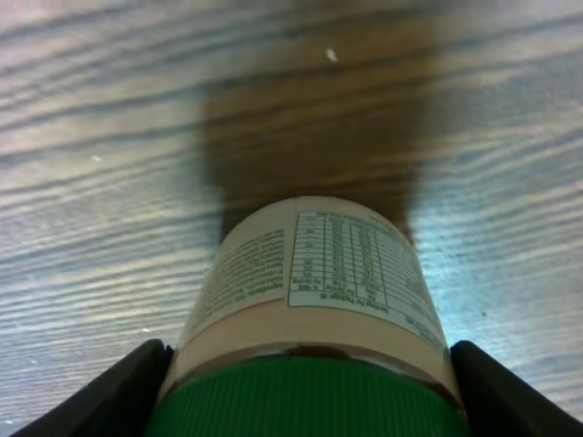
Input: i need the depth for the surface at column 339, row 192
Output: 118 mm
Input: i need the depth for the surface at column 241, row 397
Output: 62 mm
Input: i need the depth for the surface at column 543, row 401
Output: 63 mm
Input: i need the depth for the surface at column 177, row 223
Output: 131 mm
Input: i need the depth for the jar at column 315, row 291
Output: 78 mm
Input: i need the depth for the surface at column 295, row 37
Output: 98 mm
